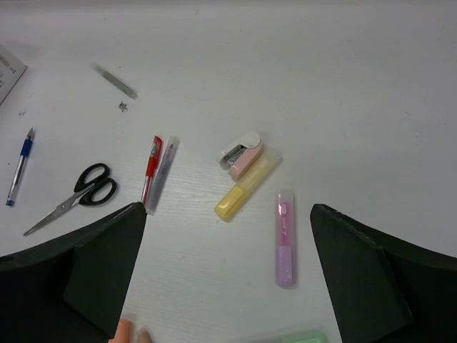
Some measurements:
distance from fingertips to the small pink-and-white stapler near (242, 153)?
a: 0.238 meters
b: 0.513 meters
a: 0.238 meters

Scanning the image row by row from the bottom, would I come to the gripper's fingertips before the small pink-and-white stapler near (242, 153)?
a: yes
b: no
a: yes

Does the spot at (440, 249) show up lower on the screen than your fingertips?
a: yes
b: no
a: yes

